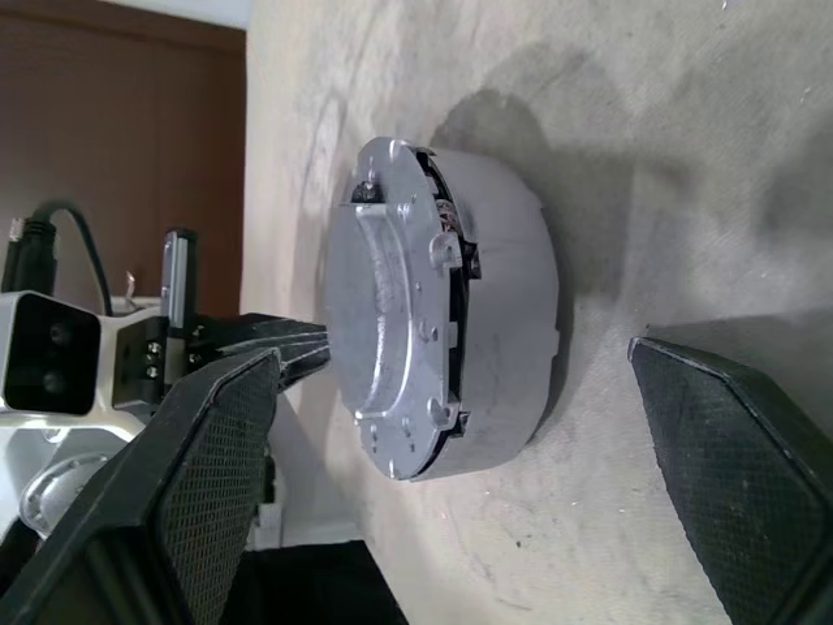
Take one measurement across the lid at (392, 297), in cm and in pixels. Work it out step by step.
True size ≈ 8.1 cm
Edges: (386, 472), (398, 139)
Apparent size = sqrt((398 - 386)^2 + (472 - 139)^2) = 333 px
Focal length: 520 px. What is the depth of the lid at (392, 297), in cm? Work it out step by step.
Distance from the camera = focal length * true size / apparent size = 520 * 8.1 / 333 = 12.6 cm
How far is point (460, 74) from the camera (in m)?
0.155
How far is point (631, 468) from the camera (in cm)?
10.1
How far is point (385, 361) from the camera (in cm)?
11.8
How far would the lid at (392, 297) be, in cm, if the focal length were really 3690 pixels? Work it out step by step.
Distance from the camera = focal length * true size / apparent size = 3690 * 8.1 / 333 = 89.8 cm
